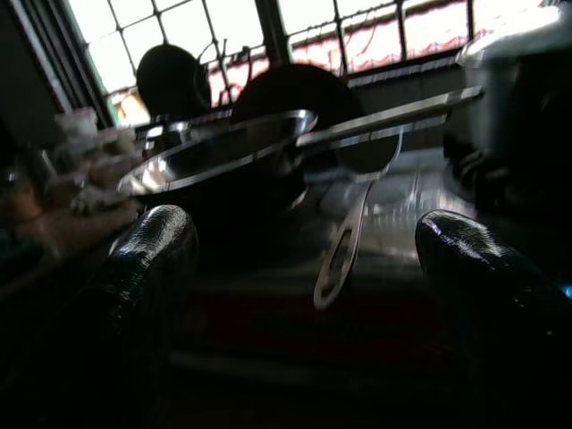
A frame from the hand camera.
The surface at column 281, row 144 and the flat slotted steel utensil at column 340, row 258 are 15.7 cm apart.
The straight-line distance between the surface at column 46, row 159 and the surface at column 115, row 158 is 23.1 cm.
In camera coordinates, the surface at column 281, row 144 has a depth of 39.4 cm.
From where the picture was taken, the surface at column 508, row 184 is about 32.0 cm away.
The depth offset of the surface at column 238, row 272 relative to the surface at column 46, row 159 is -53.2 cm.
